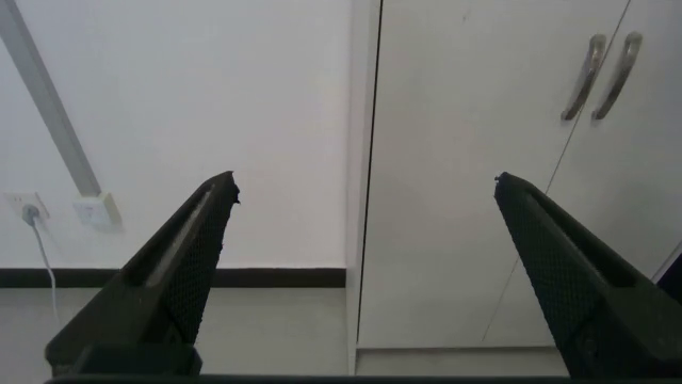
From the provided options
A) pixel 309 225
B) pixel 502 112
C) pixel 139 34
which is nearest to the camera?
pixel 502 112

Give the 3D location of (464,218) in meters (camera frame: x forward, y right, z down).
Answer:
(0.411, 0.152, 0.024)

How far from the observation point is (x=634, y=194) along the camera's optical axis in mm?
402

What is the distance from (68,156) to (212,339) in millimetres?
419

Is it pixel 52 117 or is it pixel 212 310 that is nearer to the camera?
pixel 52 117

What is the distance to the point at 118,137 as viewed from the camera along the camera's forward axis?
572 millimetres

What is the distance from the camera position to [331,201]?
0.65 meters

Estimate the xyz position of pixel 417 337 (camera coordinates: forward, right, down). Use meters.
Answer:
(0.562, 0.131, 0.229)

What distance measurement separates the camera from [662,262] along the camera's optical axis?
47.0cm

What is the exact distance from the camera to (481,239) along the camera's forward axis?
1.426 feet

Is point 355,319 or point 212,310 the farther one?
point 212,310

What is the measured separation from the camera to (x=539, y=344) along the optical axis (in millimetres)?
603

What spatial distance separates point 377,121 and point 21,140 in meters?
0.61

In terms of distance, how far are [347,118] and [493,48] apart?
0.29m

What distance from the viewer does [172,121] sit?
561 millimetres

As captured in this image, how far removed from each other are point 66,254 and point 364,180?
0.68 metres

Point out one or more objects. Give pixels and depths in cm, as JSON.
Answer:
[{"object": "handles", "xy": [589, 78], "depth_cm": 31.2}]

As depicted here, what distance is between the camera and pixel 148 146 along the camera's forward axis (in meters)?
0.58
